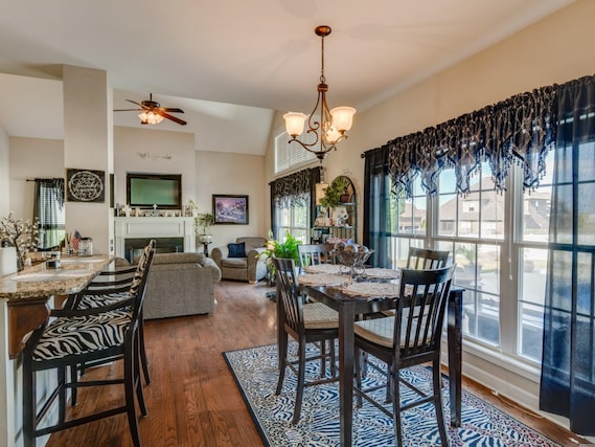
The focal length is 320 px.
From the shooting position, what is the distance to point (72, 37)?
100 inches

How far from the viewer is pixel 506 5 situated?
2.11m

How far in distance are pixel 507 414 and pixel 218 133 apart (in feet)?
23.4

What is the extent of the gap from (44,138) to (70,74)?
5.07 m

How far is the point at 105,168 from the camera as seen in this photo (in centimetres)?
328

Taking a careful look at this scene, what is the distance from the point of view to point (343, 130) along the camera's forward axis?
2.40 m

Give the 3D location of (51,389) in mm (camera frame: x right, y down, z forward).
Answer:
(-1612, 1090, 2086)

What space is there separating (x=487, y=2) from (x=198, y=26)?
197cm

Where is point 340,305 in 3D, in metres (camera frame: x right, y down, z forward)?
(0.24, 0.45, 1.78)

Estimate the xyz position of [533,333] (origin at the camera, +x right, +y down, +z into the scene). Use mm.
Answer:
(1725, 802, 2366)

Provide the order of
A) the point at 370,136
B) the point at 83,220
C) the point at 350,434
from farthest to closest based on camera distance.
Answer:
1. the point at 370,136
2. the point at 83,220
3. the point at 350,434

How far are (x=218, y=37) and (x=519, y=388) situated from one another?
135 inches

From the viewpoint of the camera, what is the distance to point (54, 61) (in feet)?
9.81

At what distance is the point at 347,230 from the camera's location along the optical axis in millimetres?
4333

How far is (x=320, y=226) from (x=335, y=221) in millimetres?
289

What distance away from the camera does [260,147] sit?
26.4 ft

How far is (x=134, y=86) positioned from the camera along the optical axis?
3438mm

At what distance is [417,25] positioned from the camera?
7.67 ft

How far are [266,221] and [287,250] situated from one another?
3472 mm

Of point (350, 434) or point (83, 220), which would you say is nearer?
point (350, 434)

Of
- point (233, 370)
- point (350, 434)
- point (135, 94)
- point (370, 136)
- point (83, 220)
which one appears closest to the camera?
point (350, 434)

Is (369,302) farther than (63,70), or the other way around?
(63,70)

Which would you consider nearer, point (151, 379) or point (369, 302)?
point (369, 302)
